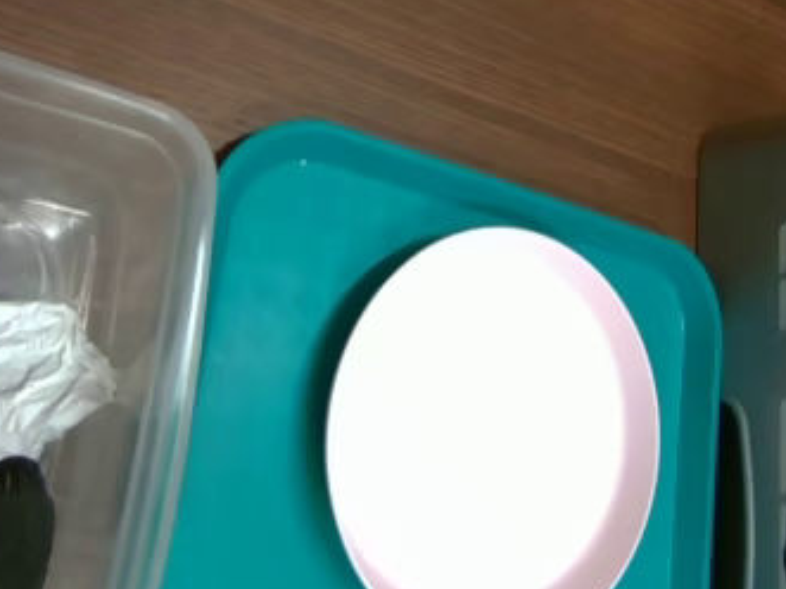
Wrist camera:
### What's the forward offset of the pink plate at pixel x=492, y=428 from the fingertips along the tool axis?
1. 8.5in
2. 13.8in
1.

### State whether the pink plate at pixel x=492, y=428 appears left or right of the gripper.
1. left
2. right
2.

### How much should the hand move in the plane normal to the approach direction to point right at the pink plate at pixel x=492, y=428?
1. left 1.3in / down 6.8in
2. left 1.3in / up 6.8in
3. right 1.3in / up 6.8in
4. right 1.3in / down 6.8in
4.

